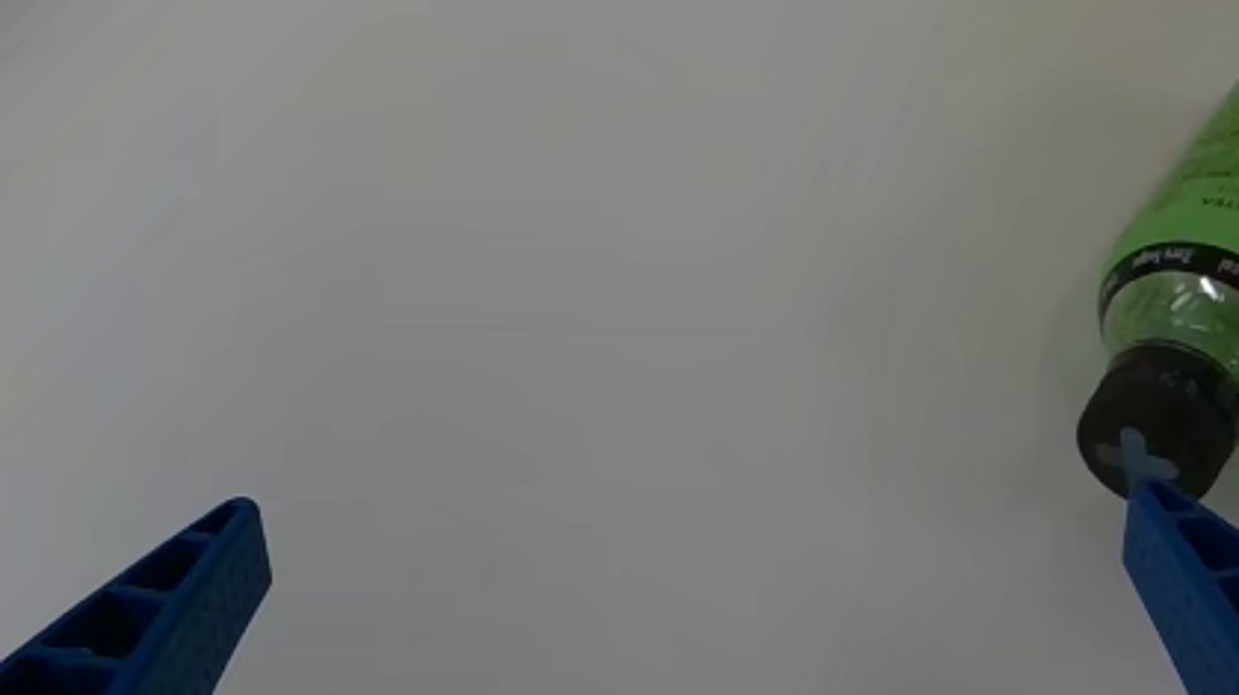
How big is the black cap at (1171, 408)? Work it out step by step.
Real span ≈ 3.4 cm
Opposite edges: (1123, 493), (1201, 357)
Span in the image = √((1201 - 1123)² + (493 - 357)²) = 157 px
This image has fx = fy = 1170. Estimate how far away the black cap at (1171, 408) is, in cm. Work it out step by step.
Distance from the camera = focal length · real span / span in the image = 1170 · 3.4 / 157 = 25.3 cm
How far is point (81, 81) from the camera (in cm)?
42.1
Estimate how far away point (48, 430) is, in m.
0.29
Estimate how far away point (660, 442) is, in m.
0.29
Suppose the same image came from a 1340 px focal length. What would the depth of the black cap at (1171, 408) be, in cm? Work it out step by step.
Distance from the camera = focal length · real span / span in the image = 1340 · 3.4 / 157 = 29.0 cm
